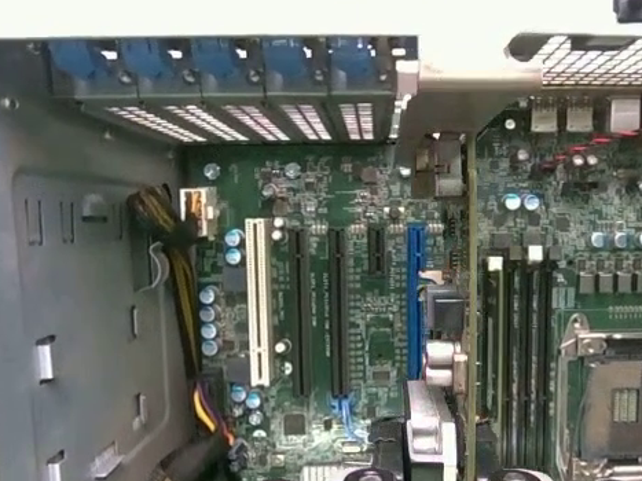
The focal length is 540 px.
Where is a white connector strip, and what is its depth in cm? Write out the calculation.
Position in the image: (256, 301)
Opposite edges: (257, 218), (261, 385)
Size in the image = √((261 − 257)² + (385 − 218)²) = 167 px
Real size ≈ 8.4 cm
Depth = focal length × real size / size in the image = 540 × 8.4 / 167 = 27.2 cm
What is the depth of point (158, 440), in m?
0.249
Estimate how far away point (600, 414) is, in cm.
29.6
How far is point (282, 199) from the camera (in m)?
0.280
